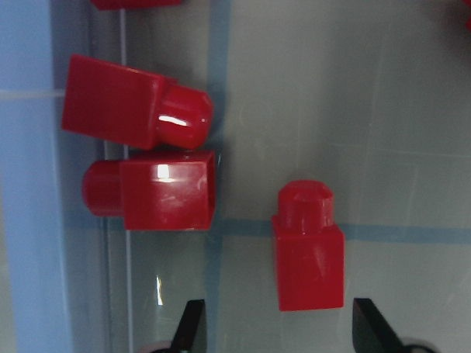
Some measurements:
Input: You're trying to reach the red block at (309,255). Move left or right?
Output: right
